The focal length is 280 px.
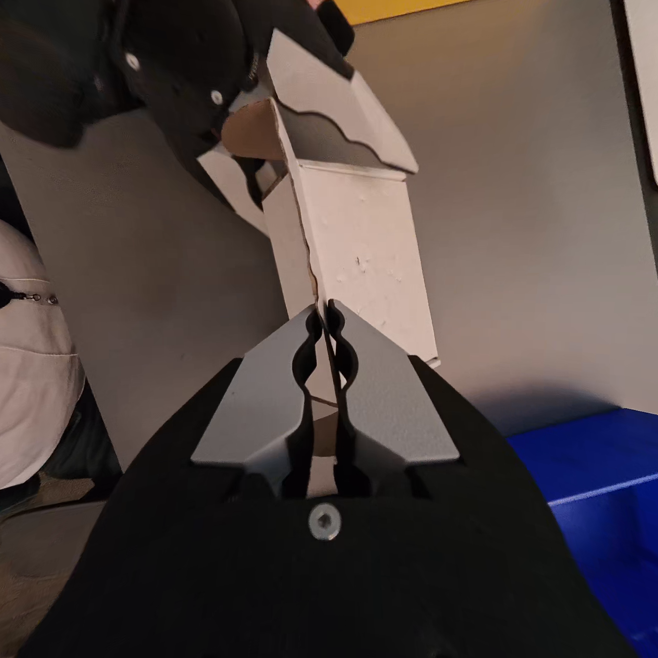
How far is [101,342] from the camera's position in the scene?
0.813ft

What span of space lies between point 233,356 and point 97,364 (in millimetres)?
119

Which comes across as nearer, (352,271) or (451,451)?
(451,451)

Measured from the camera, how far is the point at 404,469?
0.063 metres

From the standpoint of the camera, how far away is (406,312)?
0.209 metres

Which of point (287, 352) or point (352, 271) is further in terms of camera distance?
point (352, 271)

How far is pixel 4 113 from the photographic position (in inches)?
3.43

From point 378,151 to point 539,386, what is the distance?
0.286 meters

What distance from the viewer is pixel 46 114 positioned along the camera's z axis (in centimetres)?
8.9

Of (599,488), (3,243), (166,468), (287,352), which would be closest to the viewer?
(166,468)

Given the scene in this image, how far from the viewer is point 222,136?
15.7 cm

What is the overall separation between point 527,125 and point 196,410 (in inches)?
14.82

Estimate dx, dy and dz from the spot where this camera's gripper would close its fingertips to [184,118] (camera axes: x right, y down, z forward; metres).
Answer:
(-0.081, -0.107, 0.005)

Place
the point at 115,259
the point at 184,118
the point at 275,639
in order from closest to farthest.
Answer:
the point at 275,639 < the point at 184,118 < the point at 115,259

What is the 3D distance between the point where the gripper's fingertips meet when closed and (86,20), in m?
0.129

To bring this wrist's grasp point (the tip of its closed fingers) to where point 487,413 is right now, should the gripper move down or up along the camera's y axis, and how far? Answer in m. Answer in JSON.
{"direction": "down", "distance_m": 0.102}

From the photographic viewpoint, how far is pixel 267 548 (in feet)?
0.153

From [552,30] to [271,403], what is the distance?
43.2cm

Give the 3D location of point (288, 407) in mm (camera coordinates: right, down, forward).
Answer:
(-11, 22, 77)

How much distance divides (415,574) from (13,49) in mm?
155

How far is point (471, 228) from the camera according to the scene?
0.274 meters

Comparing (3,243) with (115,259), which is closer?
(115,259)

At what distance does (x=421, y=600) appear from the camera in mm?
41

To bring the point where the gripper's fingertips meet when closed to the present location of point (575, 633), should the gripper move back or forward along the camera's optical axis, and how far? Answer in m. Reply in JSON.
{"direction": "back", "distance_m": 0.114}

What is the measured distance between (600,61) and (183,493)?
0.476 m

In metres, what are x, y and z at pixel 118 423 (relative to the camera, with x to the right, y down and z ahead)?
(-0.194, 0.086, 0.254)

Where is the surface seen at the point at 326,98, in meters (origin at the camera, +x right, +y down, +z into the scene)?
(-0.001, -0.120, 0.144)
